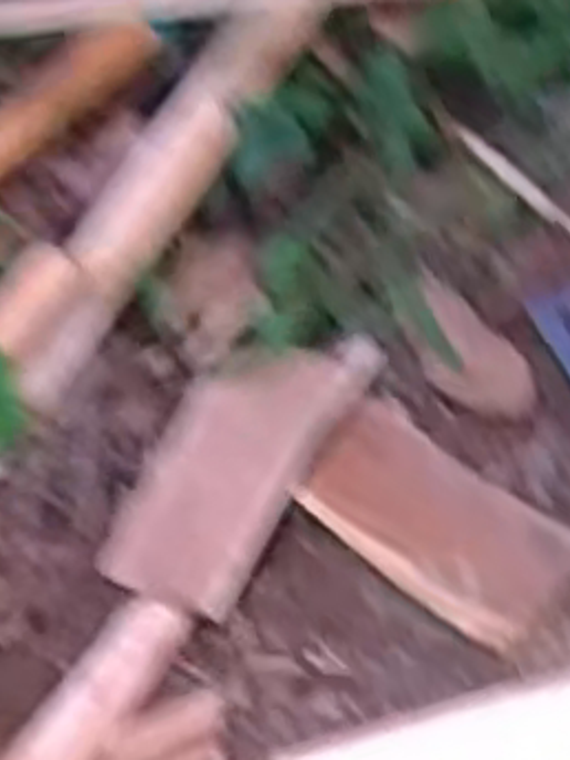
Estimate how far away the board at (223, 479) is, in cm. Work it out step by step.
Edge pixels: (355, 338), (186, 611)
Real span ≈ 21.3 cm
Span in pixels = sqrt((355 - 186)^2 + (611 - 338)^2) = 321 px
Focal length ≈ 1390 px
Distance from the camera = focal length * real span / span in pixels = 1390 * 21.3 / 321 = 92.2 cm
